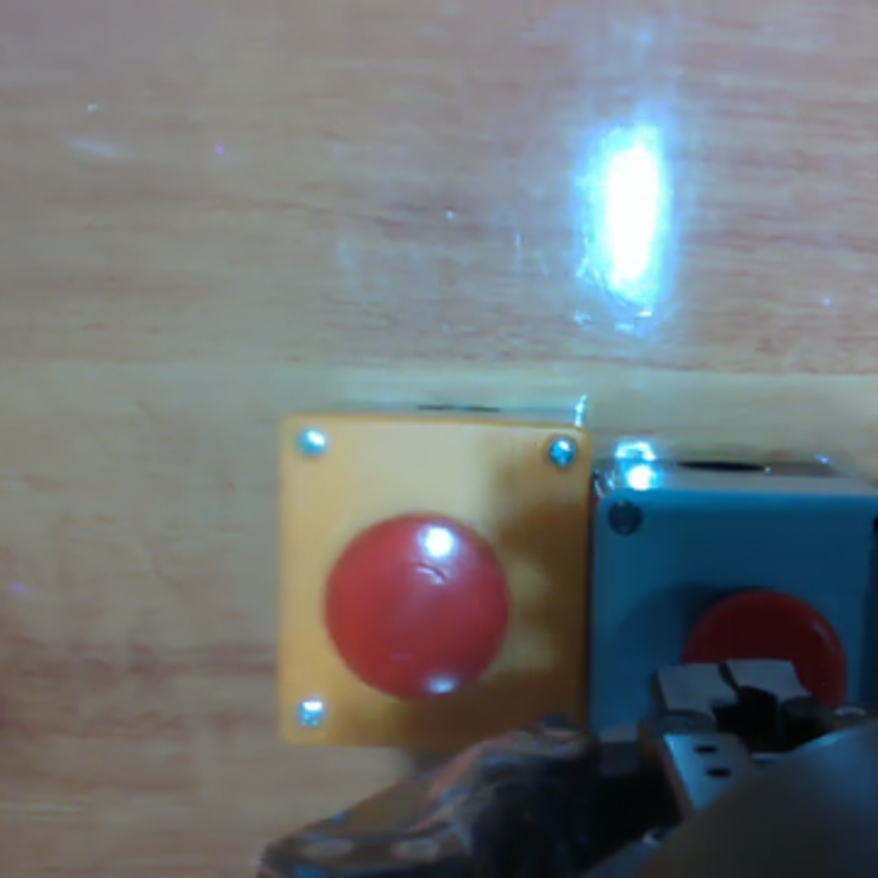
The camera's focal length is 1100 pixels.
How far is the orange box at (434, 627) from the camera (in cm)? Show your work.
Actual size ≈ 7.9 cm
Opposite edges: (434, 415), (434, 749)
Apparent size = 749 - 415 = 334 px
Distance from the camera = focal length × actual size / apparent size = 1100 × 7.9 / 334 = 26.0 cm
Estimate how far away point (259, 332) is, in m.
0.317
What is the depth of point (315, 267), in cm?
31.4
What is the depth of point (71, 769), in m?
0.334
